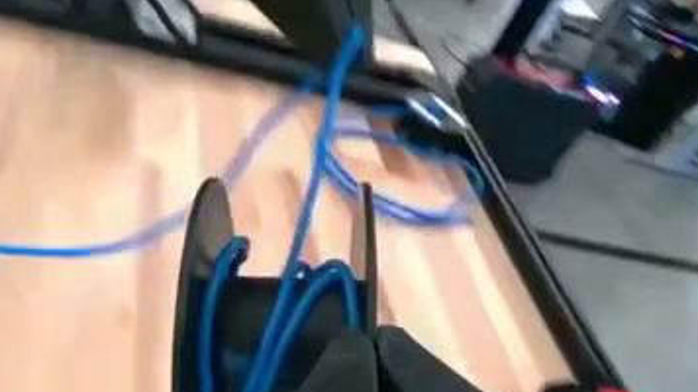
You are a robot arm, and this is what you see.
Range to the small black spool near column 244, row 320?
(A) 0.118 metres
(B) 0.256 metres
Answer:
A
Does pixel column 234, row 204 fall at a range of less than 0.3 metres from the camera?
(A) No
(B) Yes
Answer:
A
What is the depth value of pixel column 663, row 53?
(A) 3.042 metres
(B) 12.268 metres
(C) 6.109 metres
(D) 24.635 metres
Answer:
A
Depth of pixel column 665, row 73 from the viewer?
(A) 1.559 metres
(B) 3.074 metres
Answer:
B
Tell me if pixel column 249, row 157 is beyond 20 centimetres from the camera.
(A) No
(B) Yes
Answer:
B
